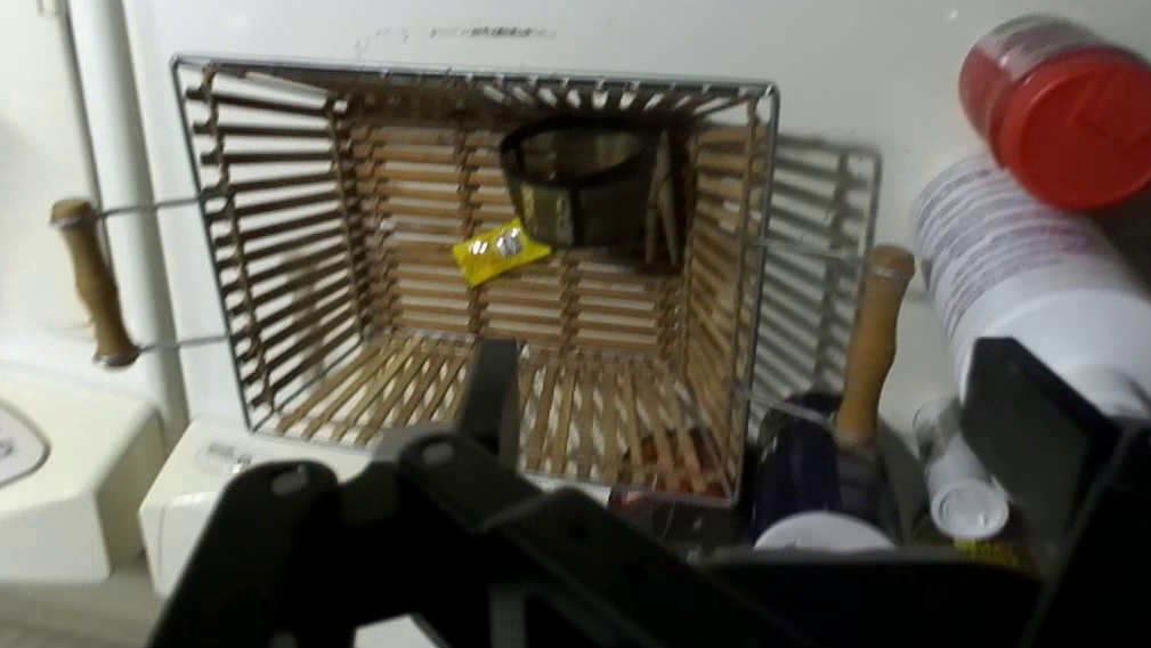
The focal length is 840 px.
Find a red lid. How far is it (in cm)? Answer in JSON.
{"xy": [1083, 139], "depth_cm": 36.5}
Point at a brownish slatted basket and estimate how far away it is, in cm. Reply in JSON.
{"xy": [348, 173], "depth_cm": 59.4}
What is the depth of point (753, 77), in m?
0.521
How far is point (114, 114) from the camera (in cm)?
63.8
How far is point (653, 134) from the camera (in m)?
0.505
